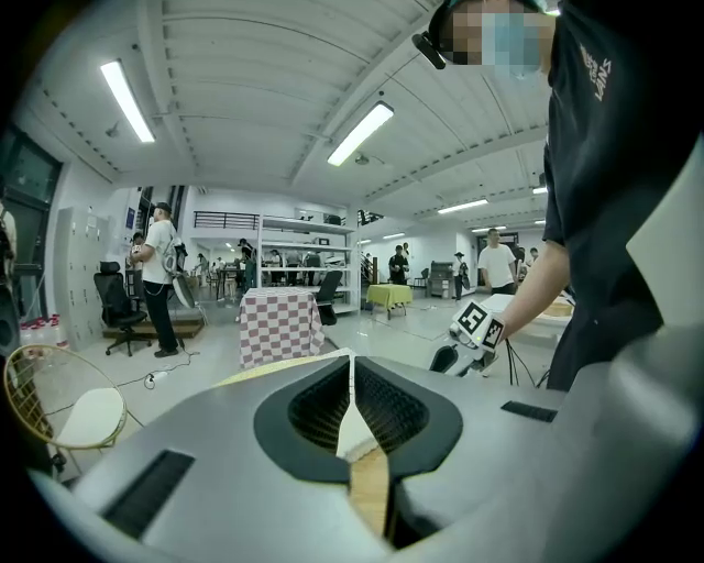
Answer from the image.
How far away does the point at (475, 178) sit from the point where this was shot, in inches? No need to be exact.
The point at (475, 178) sits about 107 inches away.
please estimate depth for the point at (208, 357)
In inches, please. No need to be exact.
Approximately 56 inches.
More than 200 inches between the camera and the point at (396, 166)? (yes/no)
No
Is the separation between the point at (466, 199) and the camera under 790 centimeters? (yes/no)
Yes
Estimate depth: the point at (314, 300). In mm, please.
Its depth is about 1499 millimeters.
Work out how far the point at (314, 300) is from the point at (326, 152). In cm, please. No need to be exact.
They're about 244 centimeters apart.
